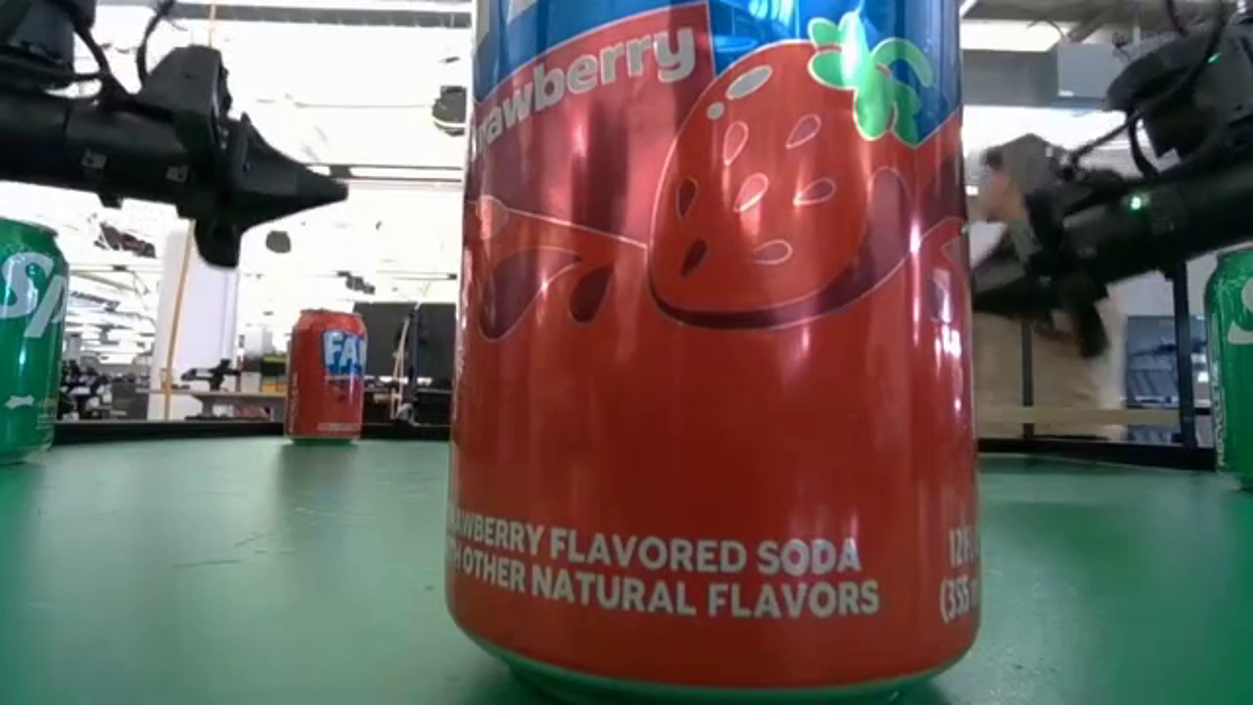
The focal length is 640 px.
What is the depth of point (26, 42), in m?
0.378
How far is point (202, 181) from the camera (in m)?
0.424
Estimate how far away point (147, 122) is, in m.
0.404
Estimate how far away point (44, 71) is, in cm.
39.2
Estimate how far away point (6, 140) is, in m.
0.372
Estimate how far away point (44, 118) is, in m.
0.378
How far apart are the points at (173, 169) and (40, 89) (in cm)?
10.2
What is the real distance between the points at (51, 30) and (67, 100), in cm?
4.3
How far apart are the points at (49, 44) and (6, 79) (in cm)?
4.1
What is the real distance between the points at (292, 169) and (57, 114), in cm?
12.6
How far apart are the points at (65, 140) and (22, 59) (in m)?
0.057
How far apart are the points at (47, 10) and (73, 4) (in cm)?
1.7
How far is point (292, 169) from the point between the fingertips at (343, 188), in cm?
3.6
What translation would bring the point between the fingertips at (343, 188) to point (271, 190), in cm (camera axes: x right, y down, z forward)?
-3.1, 1.2, -4.1
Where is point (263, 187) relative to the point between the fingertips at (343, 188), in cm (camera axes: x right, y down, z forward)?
-3.4, 1.0, -4.6
